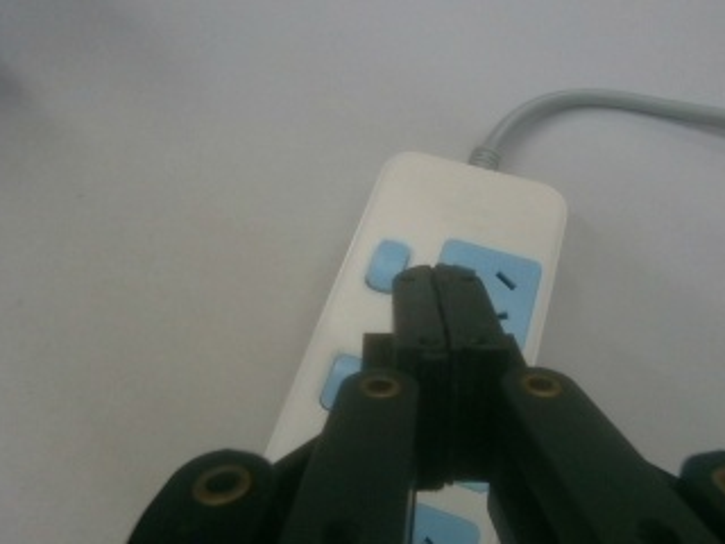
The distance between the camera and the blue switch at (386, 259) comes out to 17.0 centimeters.
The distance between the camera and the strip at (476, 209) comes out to 17.7 centimeters.
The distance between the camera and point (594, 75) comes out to 23.6 centimeters.
